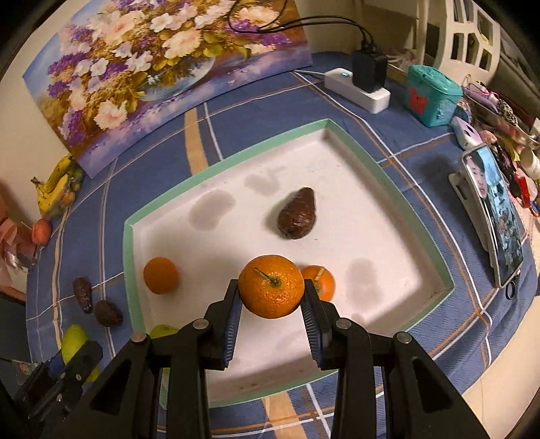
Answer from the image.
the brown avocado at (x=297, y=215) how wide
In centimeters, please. 3.2
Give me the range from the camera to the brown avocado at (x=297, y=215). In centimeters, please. 17.5
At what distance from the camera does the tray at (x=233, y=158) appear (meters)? 0.223
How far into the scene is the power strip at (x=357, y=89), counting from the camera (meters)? 0.243
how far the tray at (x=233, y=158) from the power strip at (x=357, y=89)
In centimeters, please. 22.5
